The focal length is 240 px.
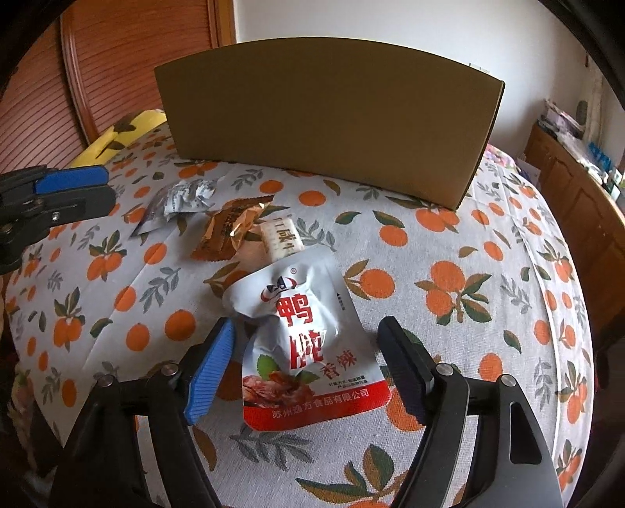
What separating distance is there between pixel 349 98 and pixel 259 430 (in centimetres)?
20.0

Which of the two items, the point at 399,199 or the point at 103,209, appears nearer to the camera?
the point at 103,209

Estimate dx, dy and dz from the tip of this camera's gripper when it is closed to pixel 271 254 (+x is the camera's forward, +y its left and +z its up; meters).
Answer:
(0.004, 0.021, 0.039)

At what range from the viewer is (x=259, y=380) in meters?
0.096

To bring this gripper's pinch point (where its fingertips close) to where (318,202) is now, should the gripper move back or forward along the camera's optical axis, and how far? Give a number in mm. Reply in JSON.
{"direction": "forward", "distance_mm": 54}

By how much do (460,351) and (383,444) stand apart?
6.6 centimetres

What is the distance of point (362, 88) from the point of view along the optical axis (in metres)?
0.130

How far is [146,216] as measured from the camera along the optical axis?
6.81 inches

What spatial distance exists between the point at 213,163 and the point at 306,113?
12.1cm

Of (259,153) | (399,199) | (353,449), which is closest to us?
(353,449)

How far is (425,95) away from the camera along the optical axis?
0.384 feet

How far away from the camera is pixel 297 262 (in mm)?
127

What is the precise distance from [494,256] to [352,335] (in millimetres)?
138

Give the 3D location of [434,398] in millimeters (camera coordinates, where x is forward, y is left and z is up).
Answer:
(61, -42, -46)

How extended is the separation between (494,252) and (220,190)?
239mm

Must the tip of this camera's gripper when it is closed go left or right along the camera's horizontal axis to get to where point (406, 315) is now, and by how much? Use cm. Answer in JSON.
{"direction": "right", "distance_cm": 5.5}

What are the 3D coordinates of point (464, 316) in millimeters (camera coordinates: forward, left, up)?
(121, -97, -35)

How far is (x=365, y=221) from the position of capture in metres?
0.170

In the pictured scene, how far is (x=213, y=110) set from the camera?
17.7 centimetres

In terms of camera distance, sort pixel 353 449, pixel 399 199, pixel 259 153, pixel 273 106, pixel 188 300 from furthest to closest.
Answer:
pixel 259 153, pixel 399 199, pixel 273 106, pixel 188 300, pixel 353 449

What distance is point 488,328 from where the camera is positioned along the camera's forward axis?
0.114 metres

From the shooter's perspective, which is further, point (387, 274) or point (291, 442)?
point (387, 274)

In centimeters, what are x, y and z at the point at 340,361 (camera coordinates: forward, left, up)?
(10.4, -1.6, -4.8)

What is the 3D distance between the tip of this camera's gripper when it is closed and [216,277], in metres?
0.063

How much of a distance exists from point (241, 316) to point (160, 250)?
0.093 metres

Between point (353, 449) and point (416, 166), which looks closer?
point (353, 449)

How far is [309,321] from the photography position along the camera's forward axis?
0.360ft
